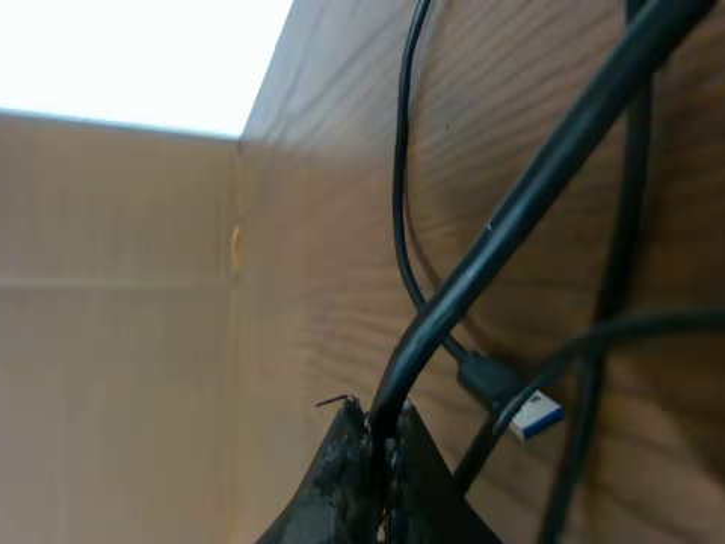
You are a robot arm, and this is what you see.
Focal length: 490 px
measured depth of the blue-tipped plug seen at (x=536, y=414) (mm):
121
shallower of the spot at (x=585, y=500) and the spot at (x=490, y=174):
spot at (x=585, y=500)
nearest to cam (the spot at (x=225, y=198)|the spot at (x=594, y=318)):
spot at (x=594, y=318)
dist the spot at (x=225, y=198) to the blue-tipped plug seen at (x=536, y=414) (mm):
639
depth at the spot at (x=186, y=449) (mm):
664
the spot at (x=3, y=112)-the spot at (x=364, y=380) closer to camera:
spot at (x=364, y=380)
